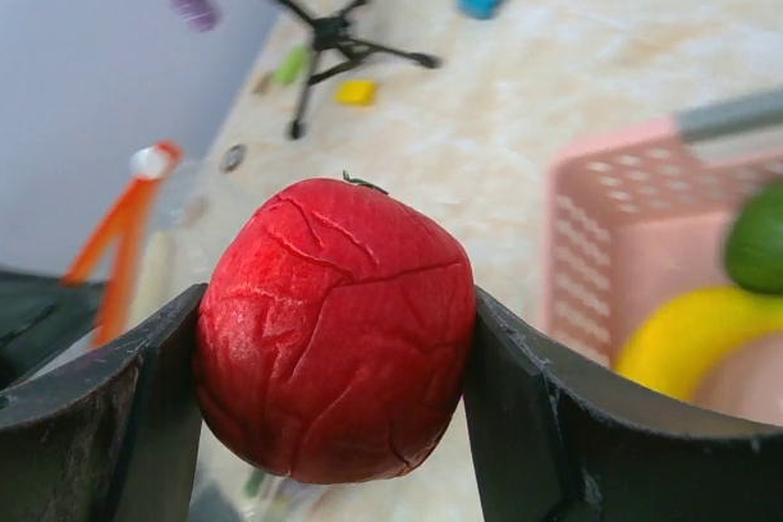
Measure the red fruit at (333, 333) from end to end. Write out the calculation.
True span ≈ 6.3 cm
Edge pixels: (303, 481), (363, 187)
Span in pixels = √((363 - 303)² + (481 - 187)²) = 300 px
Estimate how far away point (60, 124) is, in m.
0.721
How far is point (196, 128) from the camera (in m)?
0.833
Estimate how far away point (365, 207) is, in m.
0.121
